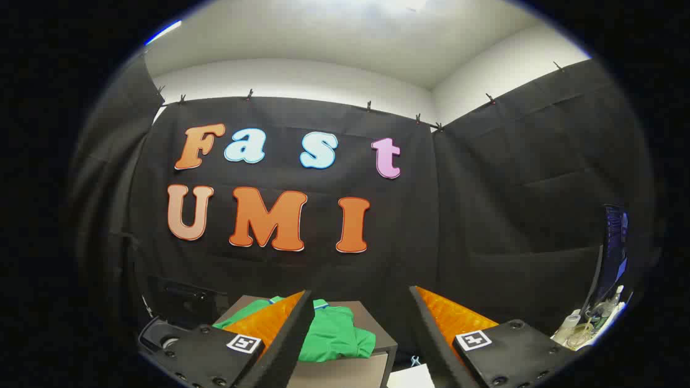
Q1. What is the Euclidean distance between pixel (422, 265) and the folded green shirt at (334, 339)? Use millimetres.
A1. 1016

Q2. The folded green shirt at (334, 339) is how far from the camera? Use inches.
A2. 12.2

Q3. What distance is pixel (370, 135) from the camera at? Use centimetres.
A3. 137.9

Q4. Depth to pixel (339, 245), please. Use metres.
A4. 1.057

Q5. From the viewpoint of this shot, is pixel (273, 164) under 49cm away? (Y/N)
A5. N

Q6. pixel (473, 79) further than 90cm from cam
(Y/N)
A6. Y

